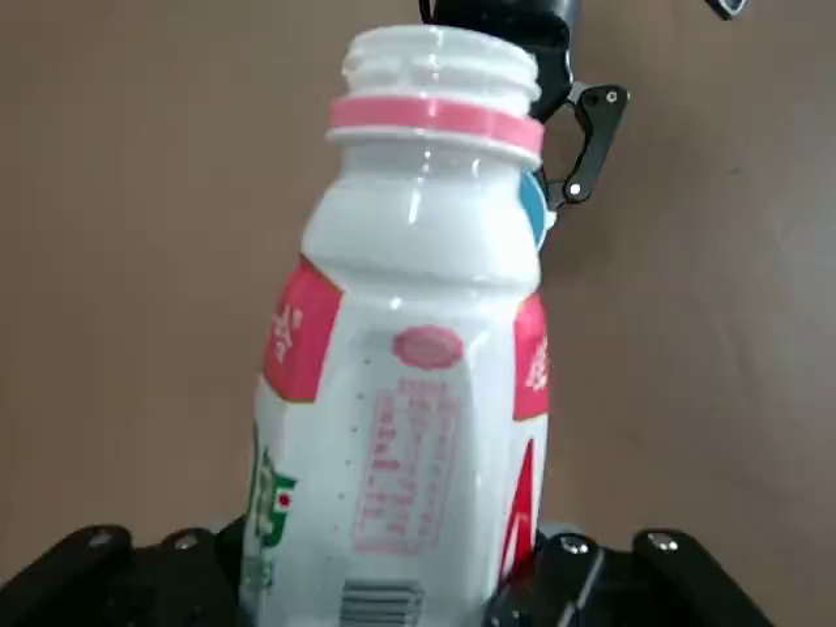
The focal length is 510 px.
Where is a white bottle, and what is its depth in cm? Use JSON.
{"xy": [401, 397], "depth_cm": 8.4}
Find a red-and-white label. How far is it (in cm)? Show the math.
Position in the image: (308, 301)
Opposite edges: (283, 398), (317, 269)
Apparent span = sqrt((317 - 283)^2 + (398 - 269)^2) = 133 px
True span: about 2.3 cm
Depth = focal length * true span / apparent span = 510 * 2.3 / 133 = 8.8 cm
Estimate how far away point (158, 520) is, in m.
0.25
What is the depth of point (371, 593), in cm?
8.7
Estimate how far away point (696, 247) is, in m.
0.31
